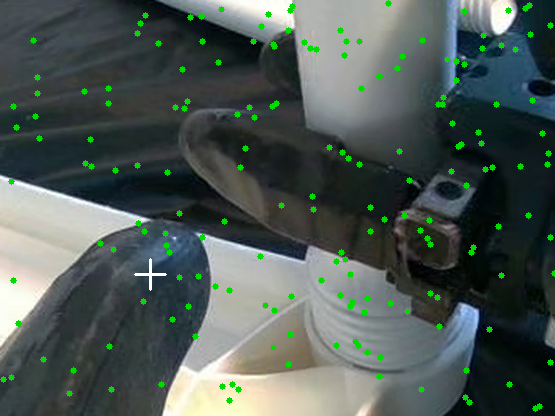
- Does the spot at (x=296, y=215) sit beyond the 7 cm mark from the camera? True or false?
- True
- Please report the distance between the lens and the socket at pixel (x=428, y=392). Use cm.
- About 18 cm
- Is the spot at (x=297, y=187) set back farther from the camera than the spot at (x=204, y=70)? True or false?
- False
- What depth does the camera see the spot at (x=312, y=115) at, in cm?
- About 14 cm
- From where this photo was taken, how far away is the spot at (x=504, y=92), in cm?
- About 12 cm
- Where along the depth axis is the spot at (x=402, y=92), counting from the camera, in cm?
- About 12 cm
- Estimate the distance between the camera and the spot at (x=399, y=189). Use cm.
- About 12 cm
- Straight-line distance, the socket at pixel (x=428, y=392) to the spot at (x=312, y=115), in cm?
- About 9 cm
